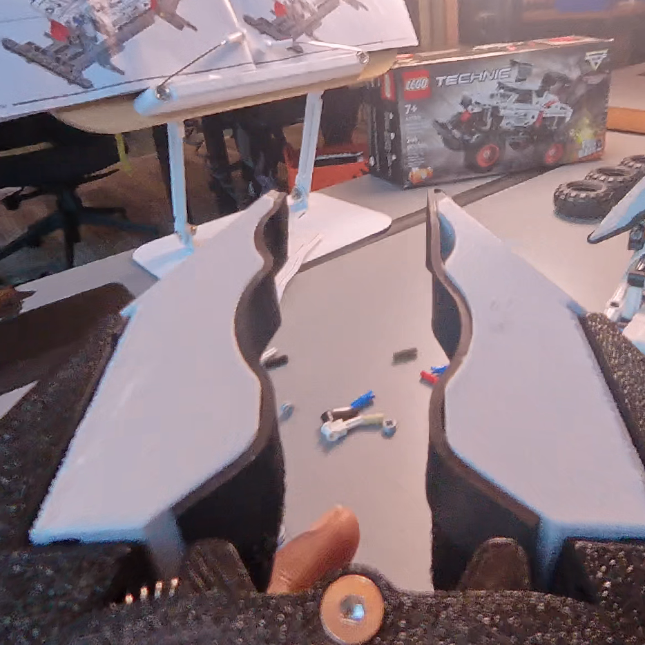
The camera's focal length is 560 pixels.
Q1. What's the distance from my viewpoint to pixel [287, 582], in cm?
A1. 24

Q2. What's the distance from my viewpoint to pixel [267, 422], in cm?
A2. 8

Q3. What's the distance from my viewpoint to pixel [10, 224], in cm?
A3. 289

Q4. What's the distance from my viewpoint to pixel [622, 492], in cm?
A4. 7

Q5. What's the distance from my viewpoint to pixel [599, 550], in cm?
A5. 6

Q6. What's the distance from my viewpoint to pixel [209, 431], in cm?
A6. 8

